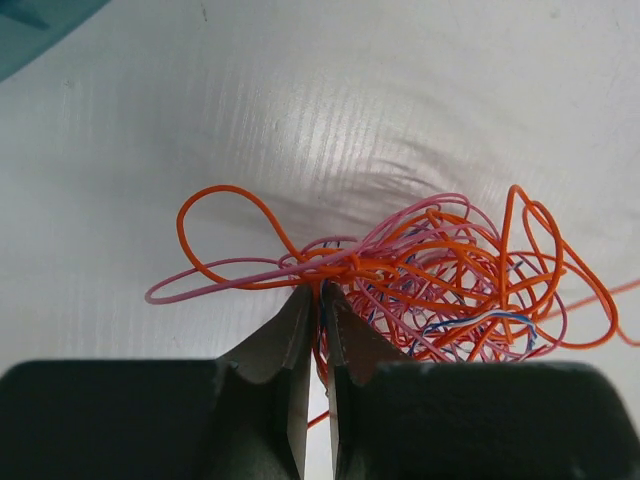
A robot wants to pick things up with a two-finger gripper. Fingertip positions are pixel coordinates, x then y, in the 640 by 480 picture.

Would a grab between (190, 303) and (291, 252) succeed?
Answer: No

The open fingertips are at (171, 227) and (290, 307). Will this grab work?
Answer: Yes

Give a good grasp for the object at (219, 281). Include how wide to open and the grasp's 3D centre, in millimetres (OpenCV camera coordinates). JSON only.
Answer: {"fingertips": [[205, 244], [231, 310]], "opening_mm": 30, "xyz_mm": [-36, 12, 157]}

